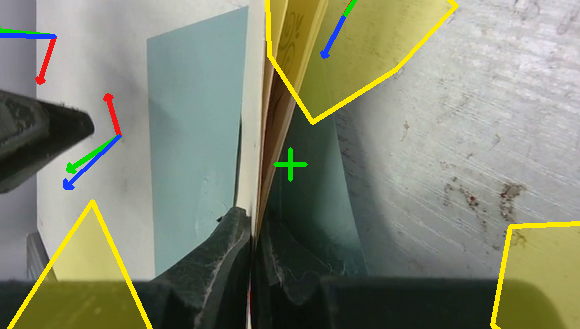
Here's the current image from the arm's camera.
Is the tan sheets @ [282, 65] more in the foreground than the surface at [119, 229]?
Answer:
yes
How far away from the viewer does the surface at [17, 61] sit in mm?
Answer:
Depth: 464 millimetres.
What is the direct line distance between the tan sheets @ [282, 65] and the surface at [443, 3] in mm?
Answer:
That's roughly 45 millimetres.
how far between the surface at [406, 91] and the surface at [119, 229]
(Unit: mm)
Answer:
About 248 millimetres, straight-line.
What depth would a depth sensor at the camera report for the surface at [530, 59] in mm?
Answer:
That's 87 millimetres.
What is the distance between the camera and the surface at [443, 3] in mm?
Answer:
It's 99 millimetres away.
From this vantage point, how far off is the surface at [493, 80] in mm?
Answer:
The depth is 92 millimetres.
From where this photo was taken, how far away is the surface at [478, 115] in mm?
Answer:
About 95 millimetres from the camera.
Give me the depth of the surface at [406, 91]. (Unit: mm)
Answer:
It's roughly 107 millimetres from the lens.
